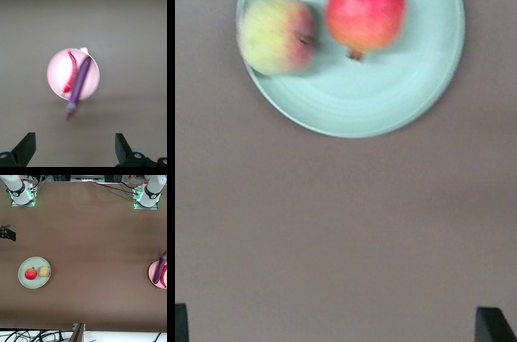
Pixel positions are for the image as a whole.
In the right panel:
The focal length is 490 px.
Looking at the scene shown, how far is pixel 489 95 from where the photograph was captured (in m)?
0.52

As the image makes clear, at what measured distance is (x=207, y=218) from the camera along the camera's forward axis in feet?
1.97

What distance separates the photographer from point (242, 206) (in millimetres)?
591

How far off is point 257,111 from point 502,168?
0.924ft

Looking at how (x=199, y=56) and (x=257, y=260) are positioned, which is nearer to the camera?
(x=199, y=56)

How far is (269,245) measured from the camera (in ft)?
1.98

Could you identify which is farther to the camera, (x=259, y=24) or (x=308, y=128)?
(x=308, y=128)

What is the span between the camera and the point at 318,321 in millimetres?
629

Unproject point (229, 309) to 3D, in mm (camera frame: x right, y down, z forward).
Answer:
(-147, 175, 638)

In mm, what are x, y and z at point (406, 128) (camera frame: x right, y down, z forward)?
(67, -48, 538)

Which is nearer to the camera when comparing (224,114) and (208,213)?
(224,114)

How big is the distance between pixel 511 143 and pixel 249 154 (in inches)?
11.62

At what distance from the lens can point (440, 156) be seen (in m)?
0.54

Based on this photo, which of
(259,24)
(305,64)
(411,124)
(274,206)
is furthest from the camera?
(274,206)

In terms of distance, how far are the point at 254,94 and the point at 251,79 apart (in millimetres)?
16

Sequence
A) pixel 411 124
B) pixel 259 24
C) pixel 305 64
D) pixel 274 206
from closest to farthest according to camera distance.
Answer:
pixel 259 24 < pixel 305 64 < pixel 411 124 < pixel 274 206

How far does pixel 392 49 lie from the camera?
506 millimetres

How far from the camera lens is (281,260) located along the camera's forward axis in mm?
607

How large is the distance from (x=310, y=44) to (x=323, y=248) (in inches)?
9.61

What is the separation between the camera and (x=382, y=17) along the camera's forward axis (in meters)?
0.44

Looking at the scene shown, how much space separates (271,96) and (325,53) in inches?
2.91

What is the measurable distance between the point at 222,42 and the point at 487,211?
0.35 m

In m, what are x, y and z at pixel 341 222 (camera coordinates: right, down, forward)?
(-0.004, 0.060, 0.582)
